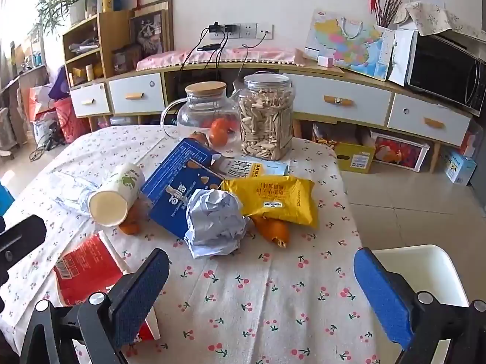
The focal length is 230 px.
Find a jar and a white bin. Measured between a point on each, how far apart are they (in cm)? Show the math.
Jar: at (265, 99), depth ≈ 36.5 cm
White bin: at (427, 269), depth ≈ 33.1 cm
Gap across the image ≈ 43.5 cm
Depth gap = 36.5 − 33.1 = 3.4 cm
Distance = √(gap across the image² + depth gap²) = √(43.5² + 3.4²) = 43.6 cm
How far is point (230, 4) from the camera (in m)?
0.865
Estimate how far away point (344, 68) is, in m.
0.899
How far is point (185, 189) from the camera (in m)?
0.272
